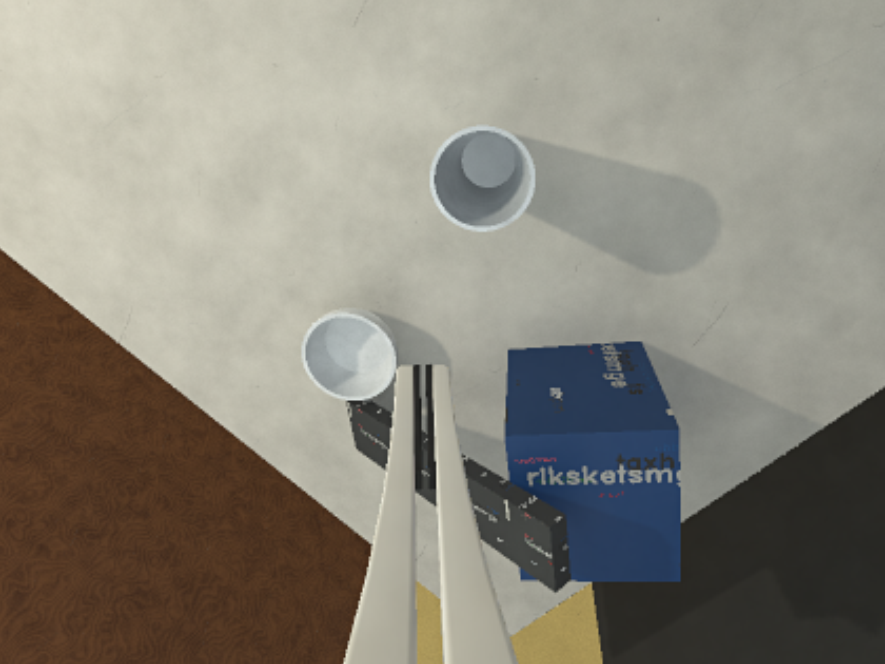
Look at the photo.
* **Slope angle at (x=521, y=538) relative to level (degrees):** 43
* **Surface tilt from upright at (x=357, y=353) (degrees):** 90
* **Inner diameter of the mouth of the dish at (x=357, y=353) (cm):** 7.4
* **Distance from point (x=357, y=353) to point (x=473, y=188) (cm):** 17.9
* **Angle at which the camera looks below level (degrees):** 65
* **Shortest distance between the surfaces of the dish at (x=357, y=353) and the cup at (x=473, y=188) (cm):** 12.4
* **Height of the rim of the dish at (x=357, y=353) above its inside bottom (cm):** 2.9
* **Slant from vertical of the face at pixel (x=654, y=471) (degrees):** 90
